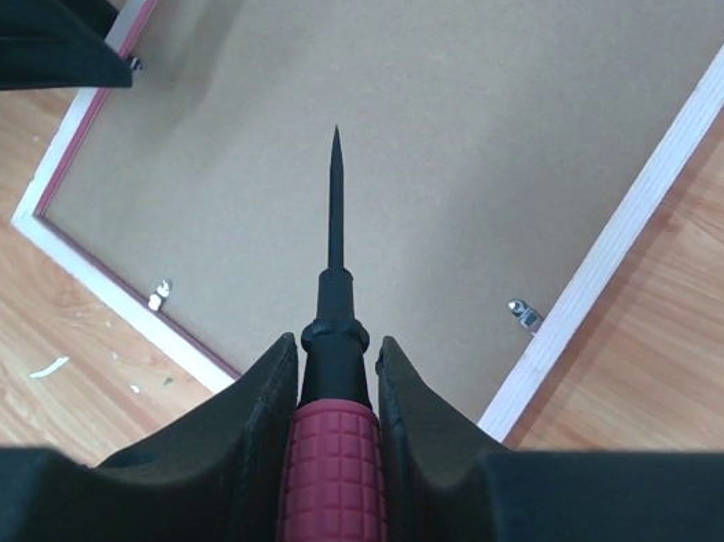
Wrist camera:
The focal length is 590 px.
Estimate how far from the lens point column 366, row 74 is. 0.323 m
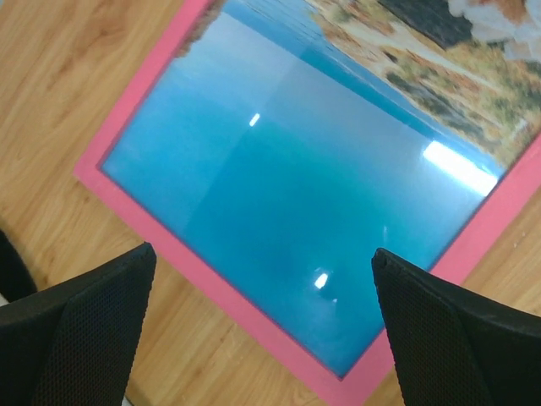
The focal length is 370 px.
Estimate how far from the lens point column 426, row 348 is. 0.100 m
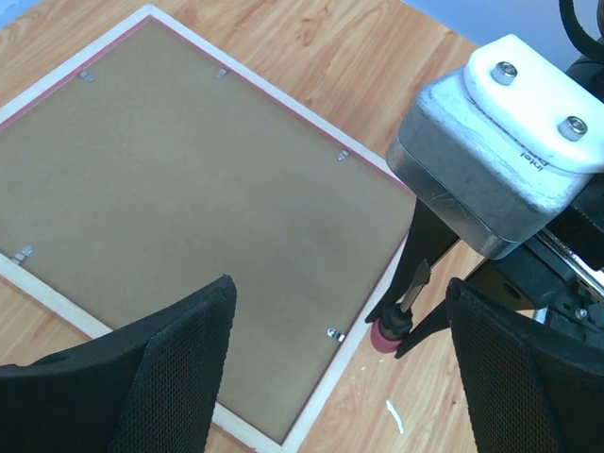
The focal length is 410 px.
Estimate how far from the lens point column 244, row 173 is. 0.463 m
